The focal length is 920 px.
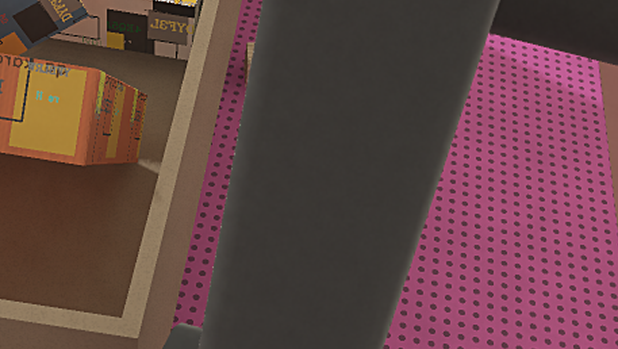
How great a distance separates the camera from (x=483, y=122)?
79.2 cm

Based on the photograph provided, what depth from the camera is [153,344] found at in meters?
0.496

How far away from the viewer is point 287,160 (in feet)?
0.860

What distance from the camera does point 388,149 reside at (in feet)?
0.839

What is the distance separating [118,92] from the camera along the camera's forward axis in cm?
56.6

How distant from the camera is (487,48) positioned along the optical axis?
0.860 m

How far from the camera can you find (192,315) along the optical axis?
623mm

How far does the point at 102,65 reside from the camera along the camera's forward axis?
767mm
